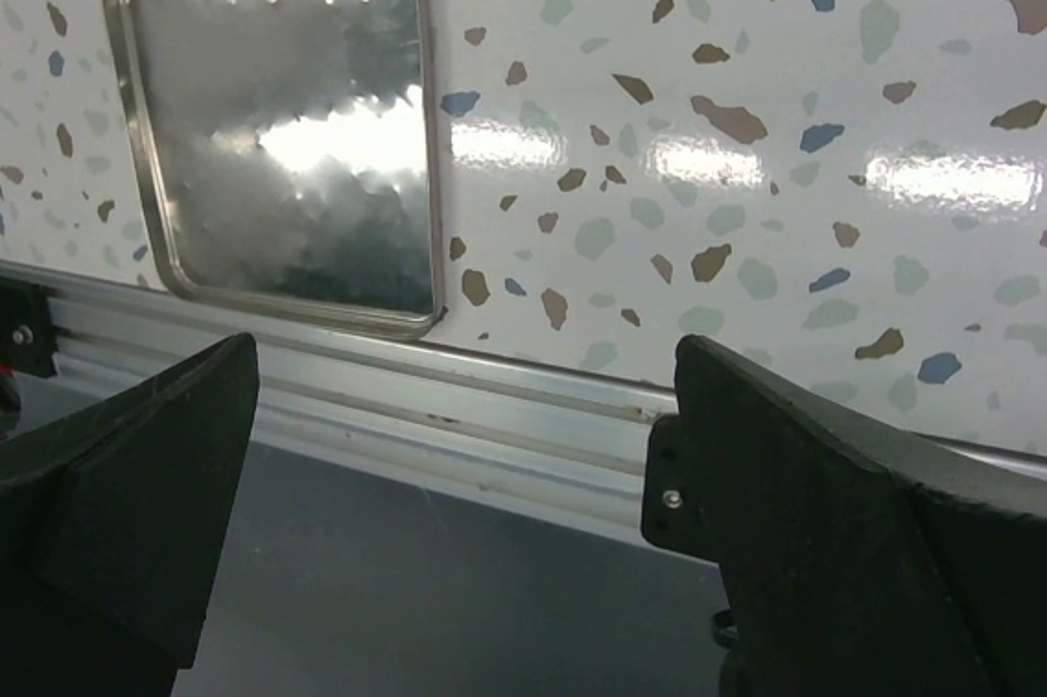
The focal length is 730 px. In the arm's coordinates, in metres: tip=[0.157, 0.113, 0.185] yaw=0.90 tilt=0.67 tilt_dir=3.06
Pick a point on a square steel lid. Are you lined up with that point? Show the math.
Square steel lid: at (282, 144)
Spot straight below the gripper: (642, 178)
Gap right in the image ≈ -0.183 m
Gap up in the image ≈ 0.003 m
Image right, in the arm's axes = (cos(yaw), sin(yaw)) = (cos(0.90), sin(0.90)) = (0.622, 0.783)
Image up, in the arm's axes = (-sin(yaw), cos(yaw)) = (-0.783, 0.622)
Move = gap right * image right + gap up * image up = -0.183 * (0.622, 0.783) + 0.003 * (-0.783, 0.622) = (-0.116, -0.141) m
Target = tip + move = (0.157, 0.113) + (-0.116, -0.141) = (0.041, -0.028) m
Length of the move = sqrt((-0.116)^2 + (-0.141)^2) = 0.183 m
Lined up (within 0.02 m)? 0.183 >= 0.02, so no
